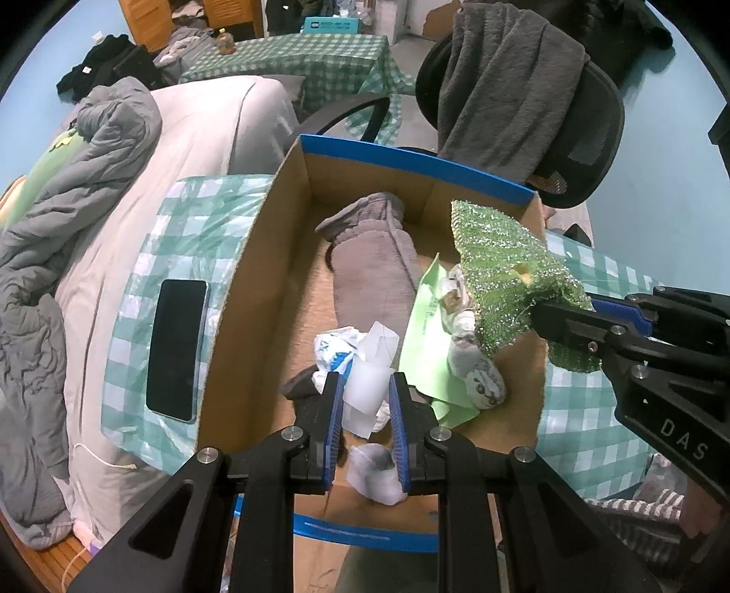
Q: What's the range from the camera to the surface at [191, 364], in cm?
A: Roughly 26.2 cm
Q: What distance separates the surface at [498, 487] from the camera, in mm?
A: Roughly 63 mm
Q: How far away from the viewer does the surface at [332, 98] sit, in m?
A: Roughly 1.172 m
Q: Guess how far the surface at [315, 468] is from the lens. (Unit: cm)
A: Roughly 6.9 cm
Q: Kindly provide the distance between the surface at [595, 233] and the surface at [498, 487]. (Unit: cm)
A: Roughly 99.6 cm
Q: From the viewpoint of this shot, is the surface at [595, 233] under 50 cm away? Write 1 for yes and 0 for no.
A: 0
